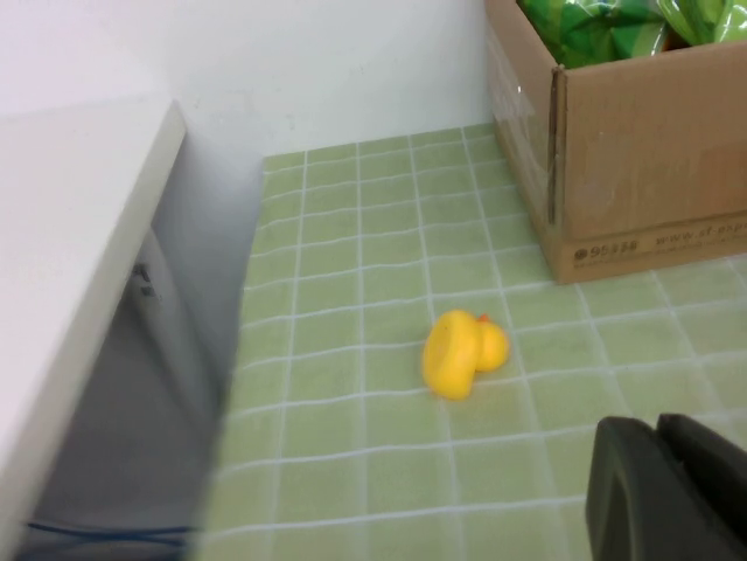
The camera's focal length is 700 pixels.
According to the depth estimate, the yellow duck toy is 0.40 m from the camera.
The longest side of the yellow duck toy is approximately 0.05 m.
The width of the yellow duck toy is 0.04 m.
